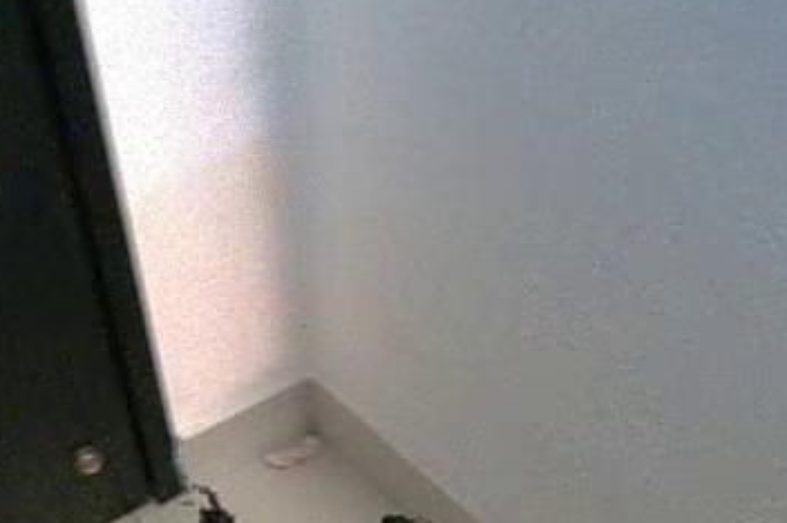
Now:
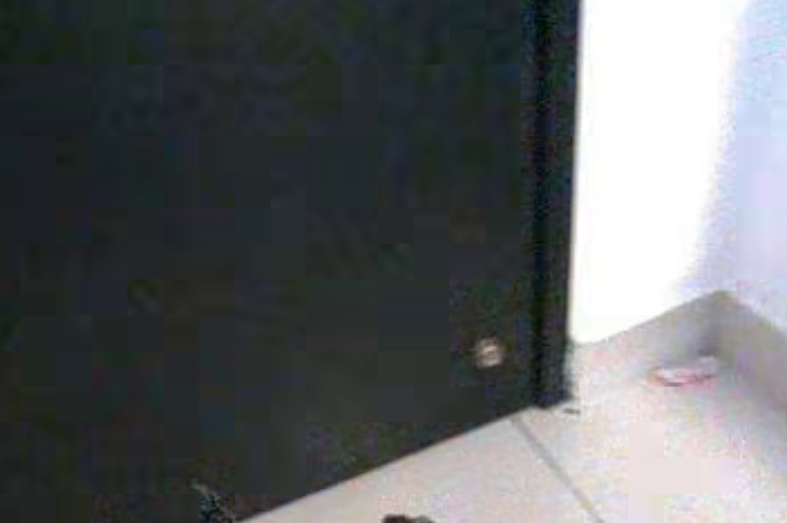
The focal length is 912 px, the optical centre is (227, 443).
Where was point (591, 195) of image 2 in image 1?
[162, 303]
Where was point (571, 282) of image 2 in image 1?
[159, 384]
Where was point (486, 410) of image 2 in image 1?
[102, 511]
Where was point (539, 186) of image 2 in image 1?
[101, 301]
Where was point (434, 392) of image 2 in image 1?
[40, 502]
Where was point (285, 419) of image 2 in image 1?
out of view
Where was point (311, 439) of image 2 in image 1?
out of view
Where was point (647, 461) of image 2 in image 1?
out of view
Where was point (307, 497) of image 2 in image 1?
out of view
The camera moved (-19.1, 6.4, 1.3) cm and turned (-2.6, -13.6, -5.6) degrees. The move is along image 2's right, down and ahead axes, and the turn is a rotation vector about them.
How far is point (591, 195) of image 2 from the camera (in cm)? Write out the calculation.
Match in image 1: (162, 303)
Lens distortion: small
Without the rotation = (162, 303) rotated by (2.6, 13.6, 5.6) degrees = (397, 263)
Shift in x = 397 - 591 = -194 px
Pixels from centre = 397 - 227 = 170 px
Depth = (focal length * move right - pixels from centre * move ahead) / shift = (912 * (-19.1) - 170 * 1.3) / (-194) = (-17419.2 - 221) / (-194) = -17640.2 / (-194) = 90.9 cm
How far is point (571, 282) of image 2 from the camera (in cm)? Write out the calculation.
Match in image 1: (159, 384)
Lens distortion: small
Without the rotation = (159, 384) rotated by (2.6, 13.6, 5.6) degrees = (385, 346)
Shift in x = 385 - 571 = -186 px
Pixels from centre = 385 - 227 = 158 px
Depth = (focal length * move right - pixels from centre * move ahead) / shift = (912 * (-19.1) - 158 * 1.3) / (-186) = (-17419.2 - 205.4) / (-186) = -17624.6 / (-186) = 94.8 cm
